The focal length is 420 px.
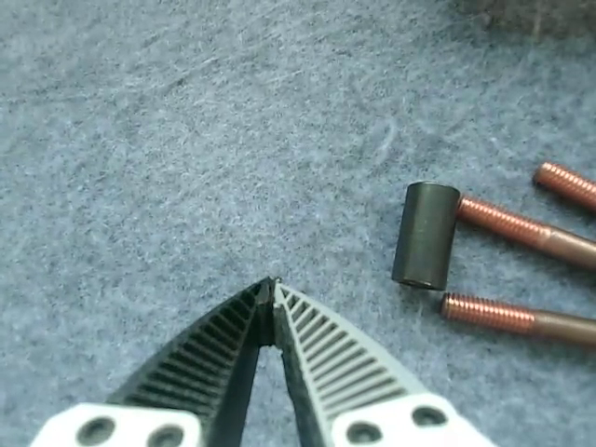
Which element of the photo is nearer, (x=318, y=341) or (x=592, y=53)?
(x=318, y=341)

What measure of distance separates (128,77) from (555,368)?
20.0cm

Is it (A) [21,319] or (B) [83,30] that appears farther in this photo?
(B) [83,30]

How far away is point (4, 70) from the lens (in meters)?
0.20

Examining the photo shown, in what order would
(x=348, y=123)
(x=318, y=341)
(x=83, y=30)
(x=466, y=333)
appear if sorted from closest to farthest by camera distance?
(x=318, y=341) → (x=466, y=333) → (x=348, y=123) → (x=83, y=30)

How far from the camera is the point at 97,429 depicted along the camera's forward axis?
73 mm

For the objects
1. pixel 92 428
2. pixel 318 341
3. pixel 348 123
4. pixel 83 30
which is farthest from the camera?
pixel 83 30

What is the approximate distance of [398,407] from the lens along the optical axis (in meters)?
0.08

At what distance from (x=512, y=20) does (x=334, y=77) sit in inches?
2.78

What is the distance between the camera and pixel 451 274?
14.6 centimetres

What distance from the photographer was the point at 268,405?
14.8cm

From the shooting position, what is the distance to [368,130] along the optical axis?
162 mm

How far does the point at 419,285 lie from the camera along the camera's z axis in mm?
138

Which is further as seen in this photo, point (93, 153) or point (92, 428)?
point (93, 153)

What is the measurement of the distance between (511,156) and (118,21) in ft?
0.59

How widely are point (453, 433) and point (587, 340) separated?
0.08 m

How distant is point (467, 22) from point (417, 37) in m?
0.02

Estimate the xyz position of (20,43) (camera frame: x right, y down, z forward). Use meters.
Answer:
(-0.134, -0.087, 0.203)

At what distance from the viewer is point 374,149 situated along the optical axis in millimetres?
160

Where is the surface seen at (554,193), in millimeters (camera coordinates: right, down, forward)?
(89, -10, 146)

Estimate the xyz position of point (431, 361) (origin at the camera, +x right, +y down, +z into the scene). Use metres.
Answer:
(0.045, 0.046, 0.141)

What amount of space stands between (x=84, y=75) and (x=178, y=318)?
0.12 metres

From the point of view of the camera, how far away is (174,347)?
0.10 meters
